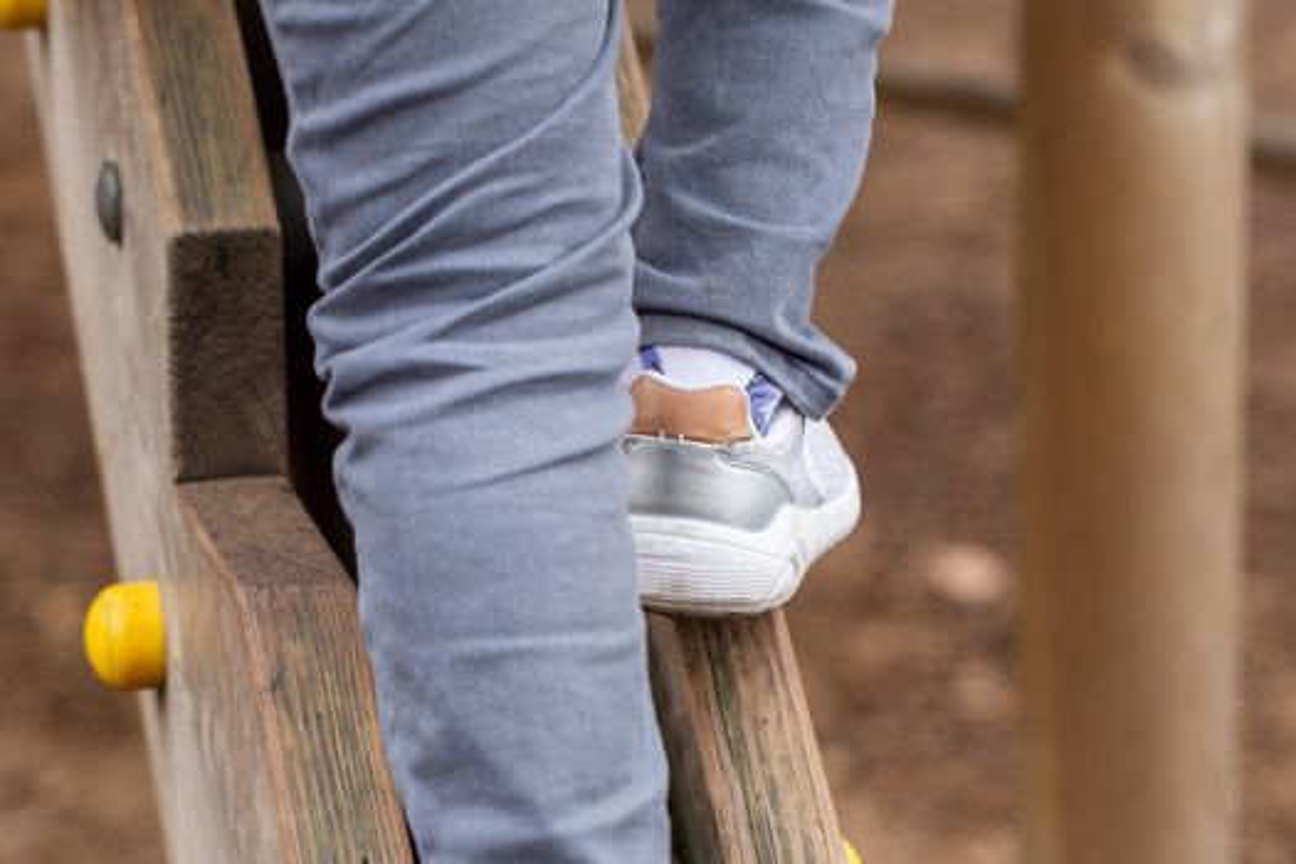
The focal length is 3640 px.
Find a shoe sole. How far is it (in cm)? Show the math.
Position in the image: (736, 559)
Edge pixels: (640, 581), (852, 529)
Size in pixels = sqrt((852 - 640)^2 + (581 - 529)^2) = 218 px
Real size: about 7.4 cm
Distance from the camera = focal length * real size / size in pixels = 3640 * 7.4 / 218 = 123.6 cm
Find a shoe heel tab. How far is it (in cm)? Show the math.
Position in the image: (689, 411)
Edge pixels: (635, 403), (749, 420)
Size in pixels = sqrt((749 - 635)^2 + (420 - 403)^2) = 115 px
Real size: about 3.9 cm
Distance from the camera = focal length * real size / size in pixels = 3640 * 3.9 / 115 = 123.4 cm
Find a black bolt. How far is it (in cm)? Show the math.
Position in the image: (109, 201)
Edge pixels: (107, 161), (112, 240)
Size in pixels = sqrt((112 - 107)^2 + (240 - 161)^2) = 79 px
Real size: about 3.1 cm
Distance from the camera = focal length * real size / size in pixels = 3640 * 3.1 / 79 = 142.8 cm
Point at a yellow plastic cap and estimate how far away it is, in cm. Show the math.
Position in the image: (127, 635)
Edge pixels: (124, 583), (129, 689)
Size in pixels = sqrt((129 - 124)^2 + (689 - 583)^2) = 106 px
Real size: about 4.1 cm
Distance from the camera = focal length * real size / size in pixels = 3640 * 4.1 / 106 = 140.8 cm
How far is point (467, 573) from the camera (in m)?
1.134
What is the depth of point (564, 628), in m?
1.141
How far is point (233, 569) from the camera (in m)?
1.289
